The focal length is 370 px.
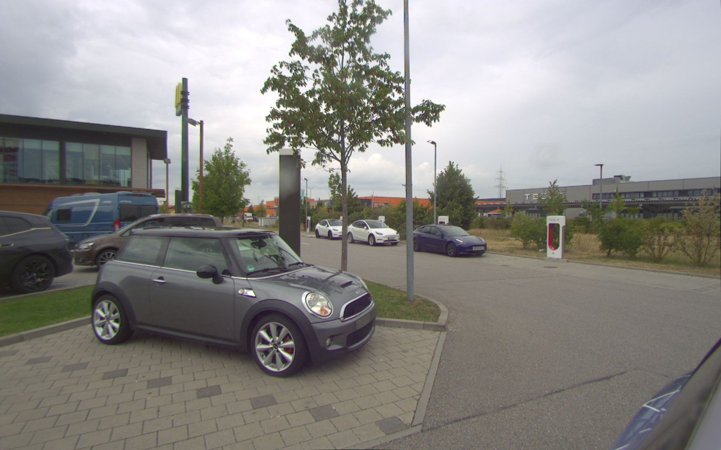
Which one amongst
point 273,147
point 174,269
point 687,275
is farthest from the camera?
point 687,275

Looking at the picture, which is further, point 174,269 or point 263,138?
point 263,138

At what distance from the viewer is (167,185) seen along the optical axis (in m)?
28.7

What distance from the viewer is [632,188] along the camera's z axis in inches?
2721

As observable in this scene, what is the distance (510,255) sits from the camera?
55.2 feet

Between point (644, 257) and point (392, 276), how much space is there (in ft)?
37.3

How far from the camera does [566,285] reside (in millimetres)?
9066

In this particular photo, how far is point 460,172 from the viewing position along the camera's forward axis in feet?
94.1

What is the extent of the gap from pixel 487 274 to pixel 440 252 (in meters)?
7.65

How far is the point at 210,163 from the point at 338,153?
12.5m

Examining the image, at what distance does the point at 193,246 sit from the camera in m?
5.65

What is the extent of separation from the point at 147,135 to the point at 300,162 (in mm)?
32001

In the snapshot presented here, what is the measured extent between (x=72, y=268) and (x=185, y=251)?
4733 mm

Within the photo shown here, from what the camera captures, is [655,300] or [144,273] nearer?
[144,273]

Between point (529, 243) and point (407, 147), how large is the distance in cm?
1532

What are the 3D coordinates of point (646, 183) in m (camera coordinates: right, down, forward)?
(52.45, -6.55, 67.24)

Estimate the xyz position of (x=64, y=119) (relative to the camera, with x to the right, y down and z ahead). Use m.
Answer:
(-24.22, -8.11, 31.05)

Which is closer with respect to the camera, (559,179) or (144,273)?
(144,273)

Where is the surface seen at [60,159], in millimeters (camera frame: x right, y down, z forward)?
(-25670, -5078, 32381)

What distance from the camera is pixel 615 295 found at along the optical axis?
25.9 feet

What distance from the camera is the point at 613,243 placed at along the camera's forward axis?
1537cm

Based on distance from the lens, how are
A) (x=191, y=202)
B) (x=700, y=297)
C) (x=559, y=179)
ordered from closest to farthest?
(x=700, y=297) < (x=191, y=202) < (x=559, y=179)

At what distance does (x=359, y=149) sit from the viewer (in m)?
8.54
